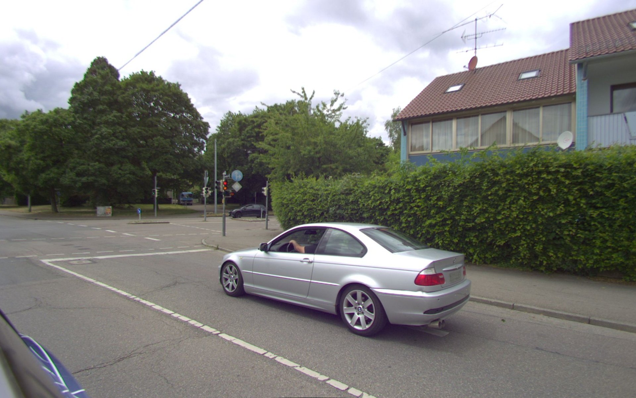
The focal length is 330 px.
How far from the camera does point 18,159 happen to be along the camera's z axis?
33933mm

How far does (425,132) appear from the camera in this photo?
16.3 meters

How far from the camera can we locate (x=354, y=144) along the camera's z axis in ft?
59.0

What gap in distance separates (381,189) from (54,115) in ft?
124

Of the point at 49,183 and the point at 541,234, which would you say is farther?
the point at 49,183

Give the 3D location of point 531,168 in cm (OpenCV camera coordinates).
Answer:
(508, -66, 768)

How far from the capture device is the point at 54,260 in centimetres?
817

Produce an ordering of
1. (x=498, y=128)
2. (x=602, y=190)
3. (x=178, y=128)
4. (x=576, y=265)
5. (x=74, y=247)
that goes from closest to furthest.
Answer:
(x=602, y=190)
(x=576, y=265)
(x=74, y=247)
(x=498, y=128)
(x=178, y=128)

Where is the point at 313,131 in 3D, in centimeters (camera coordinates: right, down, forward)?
(2, -378, 1943)

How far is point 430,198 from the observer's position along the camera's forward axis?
9380mm

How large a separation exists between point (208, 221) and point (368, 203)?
20.1m

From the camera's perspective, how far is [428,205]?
9.46m

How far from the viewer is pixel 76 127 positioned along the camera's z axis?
35.1 meters

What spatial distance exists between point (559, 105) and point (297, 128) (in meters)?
11.6

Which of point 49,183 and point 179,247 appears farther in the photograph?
point 49,183

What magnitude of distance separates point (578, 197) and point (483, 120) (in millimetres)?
8689

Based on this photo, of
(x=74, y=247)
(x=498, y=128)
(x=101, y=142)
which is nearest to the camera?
(x=74, y=247)

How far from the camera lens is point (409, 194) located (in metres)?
9.89

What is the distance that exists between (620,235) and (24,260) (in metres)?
13.3

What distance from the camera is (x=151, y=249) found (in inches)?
438

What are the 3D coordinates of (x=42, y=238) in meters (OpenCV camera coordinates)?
(-10.97, 1.59, 13.38)

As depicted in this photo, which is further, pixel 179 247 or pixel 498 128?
pixel 498 128

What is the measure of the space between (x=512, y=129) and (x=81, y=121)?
39460 millimetres
